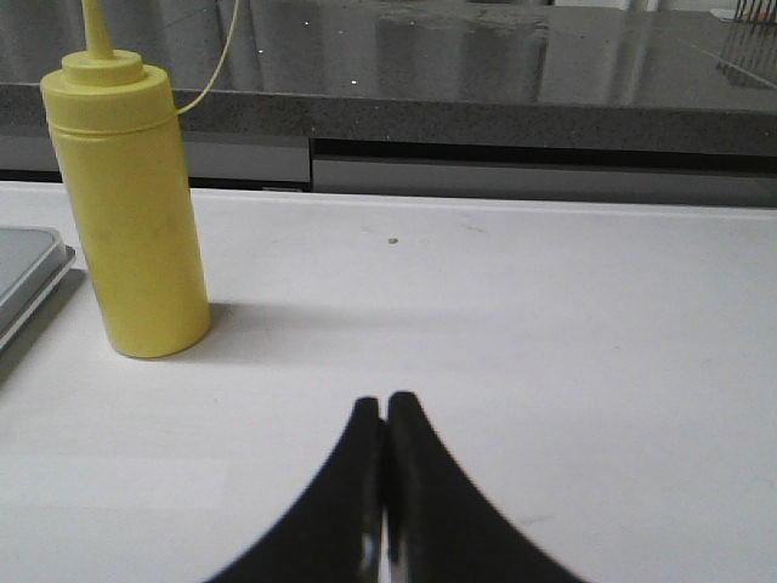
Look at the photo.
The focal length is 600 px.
Input: What's the approach-axis offset to the bottle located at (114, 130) from the fingertips? Use m. Roughly is fine.
Output: About 0.20 m
Input: How far laterally do the gripper fingers have to travel to be aligned with the bottle? Use m. Roughly is fine.
Output: Left: 0.13 m
